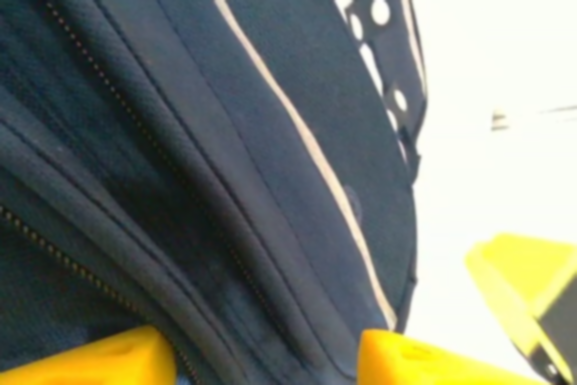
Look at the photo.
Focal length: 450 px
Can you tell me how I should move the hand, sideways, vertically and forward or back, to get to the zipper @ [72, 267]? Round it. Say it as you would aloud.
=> Three centimetres to the left, three centimetres up and one centimetre back.
